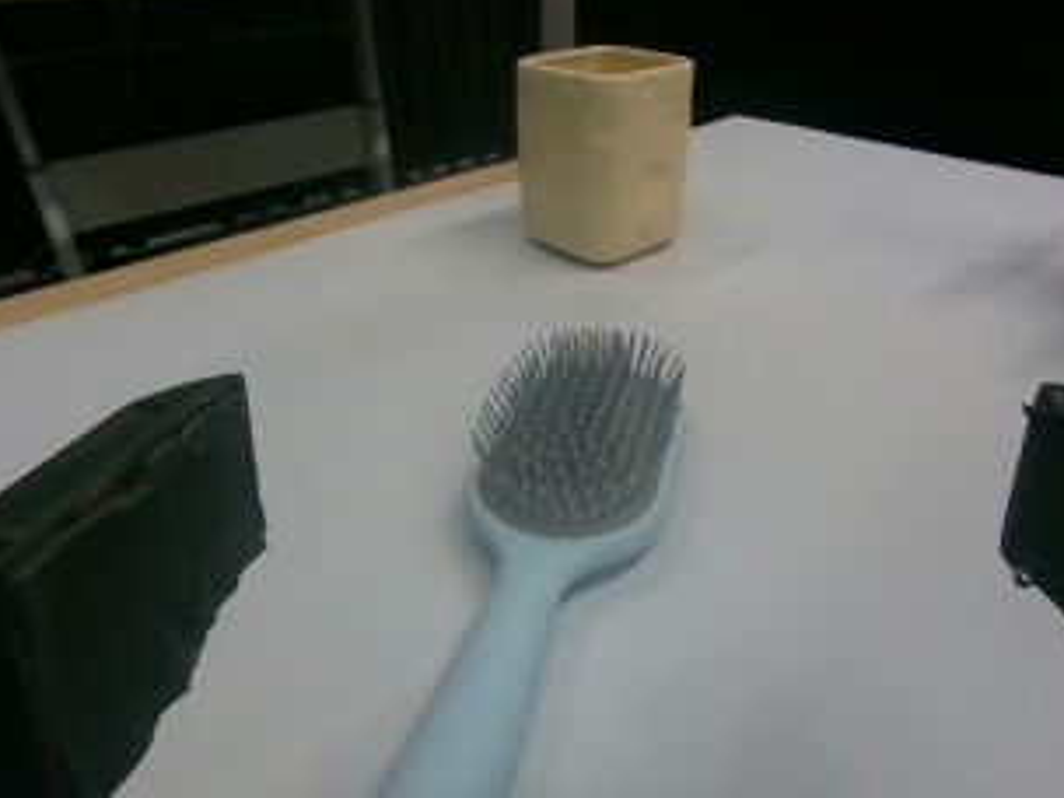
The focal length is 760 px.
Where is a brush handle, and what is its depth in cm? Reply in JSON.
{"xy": [460, 757], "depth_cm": 16.8}
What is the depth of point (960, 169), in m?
0.629
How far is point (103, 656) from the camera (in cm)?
6.4
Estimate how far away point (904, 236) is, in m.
0.498
